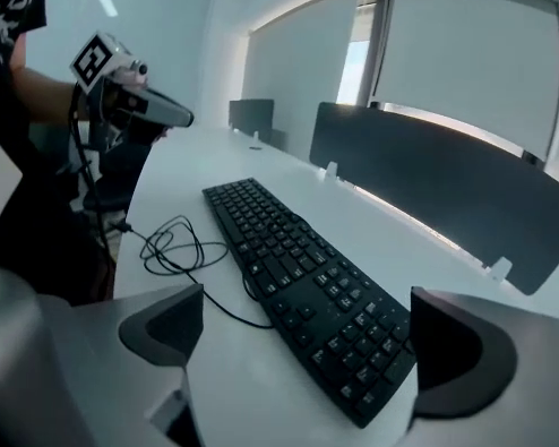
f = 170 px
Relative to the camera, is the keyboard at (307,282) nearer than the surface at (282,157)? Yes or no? yes
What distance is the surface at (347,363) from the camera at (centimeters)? 12.4 centimeters
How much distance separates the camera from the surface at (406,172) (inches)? 13.0 inches
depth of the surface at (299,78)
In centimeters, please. 76.3 centimeters
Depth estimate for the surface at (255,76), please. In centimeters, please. 113.6 centimeters
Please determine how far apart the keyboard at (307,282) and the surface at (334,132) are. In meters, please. 0.485 meters
